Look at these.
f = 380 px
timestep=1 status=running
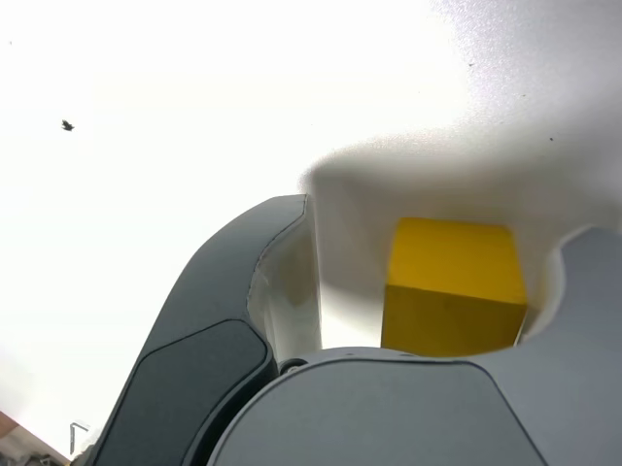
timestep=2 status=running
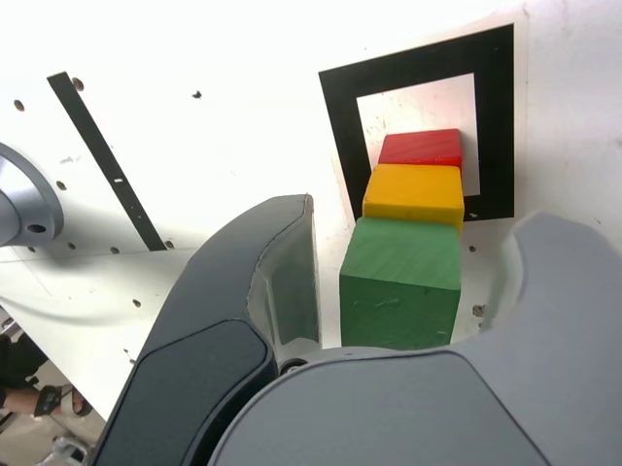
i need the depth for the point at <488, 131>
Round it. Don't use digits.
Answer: Twenty centimetres
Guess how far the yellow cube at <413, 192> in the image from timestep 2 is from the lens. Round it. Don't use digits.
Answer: Sixteen centimetres
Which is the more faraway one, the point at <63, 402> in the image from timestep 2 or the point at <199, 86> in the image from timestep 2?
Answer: The point at <63, 402> in the image from timestep 2
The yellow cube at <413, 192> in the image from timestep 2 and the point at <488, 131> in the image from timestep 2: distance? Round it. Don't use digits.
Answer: Eight centimetres
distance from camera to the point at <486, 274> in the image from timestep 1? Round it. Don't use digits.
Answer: Twelve centimetres
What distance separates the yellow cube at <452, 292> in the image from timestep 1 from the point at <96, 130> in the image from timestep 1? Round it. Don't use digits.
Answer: Sixteen centimetres
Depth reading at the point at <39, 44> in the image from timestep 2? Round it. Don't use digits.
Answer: Twenty-five centimetres
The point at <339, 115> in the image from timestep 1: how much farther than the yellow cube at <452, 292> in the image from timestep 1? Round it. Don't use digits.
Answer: Two centimetres
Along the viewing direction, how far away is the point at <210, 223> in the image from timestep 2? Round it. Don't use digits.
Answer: Thirty centimetres
